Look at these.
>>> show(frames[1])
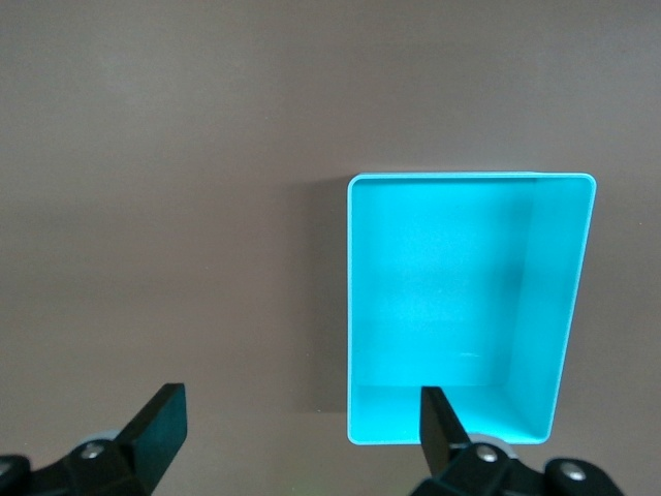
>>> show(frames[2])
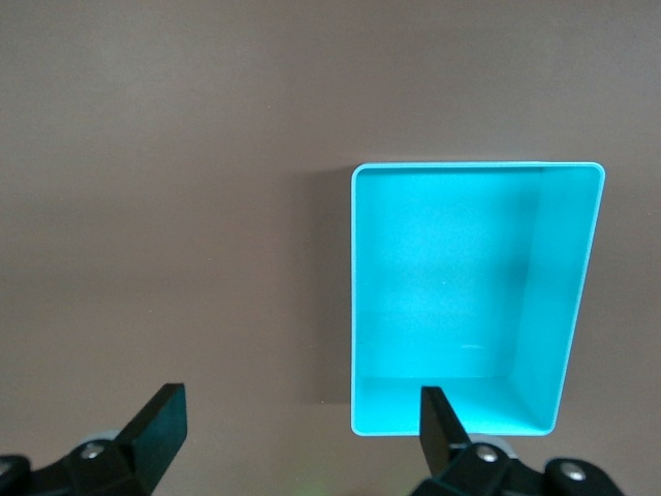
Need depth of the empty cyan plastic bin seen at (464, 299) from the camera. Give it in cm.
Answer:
52.8 centimetres.
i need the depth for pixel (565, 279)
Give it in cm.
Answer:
43.7 centimetres.
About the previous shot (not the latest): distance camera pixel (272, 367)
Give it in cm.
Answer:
56.1 centimetres.
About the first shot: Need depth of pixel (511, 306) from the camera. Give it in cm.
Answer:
53.1 centimetres.
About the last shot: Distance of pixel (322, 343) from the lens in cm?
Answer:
55.2 centimetres.
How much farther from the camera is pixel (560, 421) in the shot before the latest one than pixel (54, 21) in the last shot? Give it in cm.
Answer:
14.0 centimetres.
